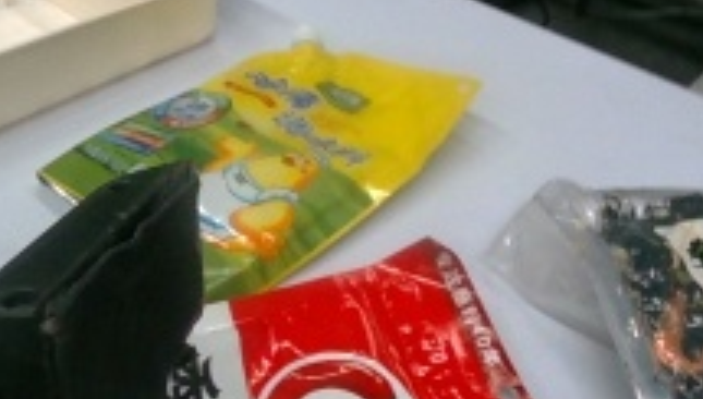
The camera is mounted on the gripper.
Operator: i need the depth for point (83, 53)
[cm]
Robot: 40.3 cm
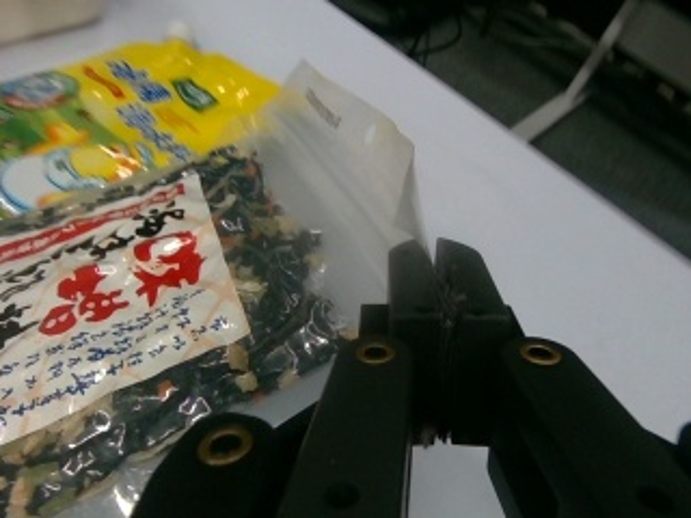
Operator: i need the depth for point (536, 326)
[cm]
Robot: 28.8 cm
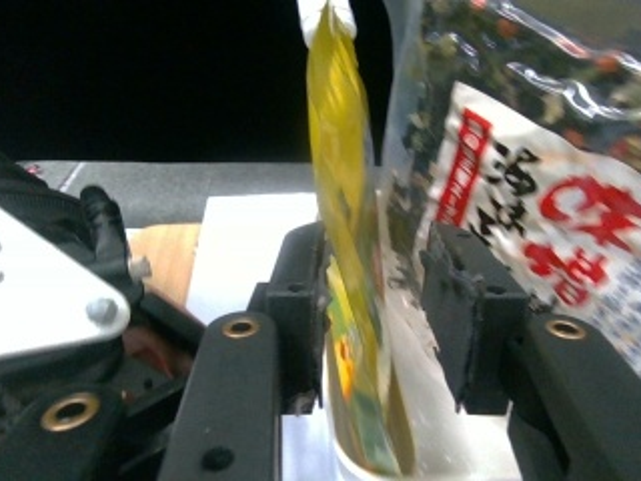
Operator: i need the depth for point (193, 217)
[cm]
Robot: 137.6 cm
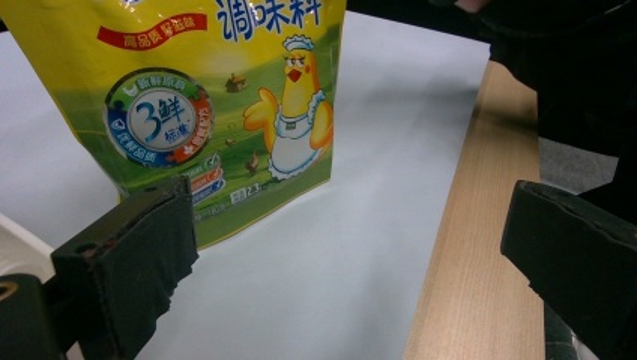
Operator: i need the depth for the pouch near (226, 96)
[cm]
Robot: 15.0 cm
